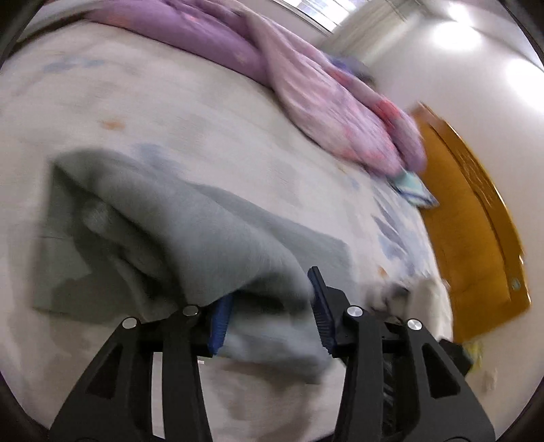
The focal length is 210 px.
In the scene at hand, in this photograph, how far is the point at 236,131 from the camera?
406 millimetres

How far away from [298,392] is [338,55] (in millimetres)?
3400

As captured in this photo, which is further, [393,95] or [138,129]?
[393,95]

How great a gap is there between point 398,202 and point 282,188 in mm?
808

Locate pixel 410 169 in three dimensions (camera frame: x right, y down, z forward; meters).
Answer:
(0.719, -0.252, 0.888)

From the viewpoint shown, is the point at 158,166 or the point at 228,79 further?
the point at 228,79

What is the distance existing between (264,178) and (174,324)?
344 mm

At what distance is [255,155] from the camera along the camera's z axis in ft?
1.33

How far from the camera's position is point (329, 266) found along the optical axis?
302mm

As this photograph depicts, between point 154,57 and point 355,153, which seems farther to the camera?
point 355,153

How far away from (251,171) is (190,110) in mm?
181

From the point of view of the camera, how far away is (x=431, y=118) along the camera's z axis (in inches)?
48.29

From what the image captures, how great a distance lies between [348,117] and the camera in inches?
25.19

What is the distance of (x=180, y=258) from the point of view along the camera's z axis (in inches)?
3.35

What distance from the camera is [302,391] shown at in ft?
0.74

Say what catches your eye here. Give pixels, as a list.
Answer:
- orange wooden headboard (476, 221)

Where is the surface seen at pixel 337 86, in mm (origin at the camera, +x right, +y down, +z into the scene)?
(269, -538, 697)

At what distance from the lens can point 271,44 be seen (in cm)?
53.2
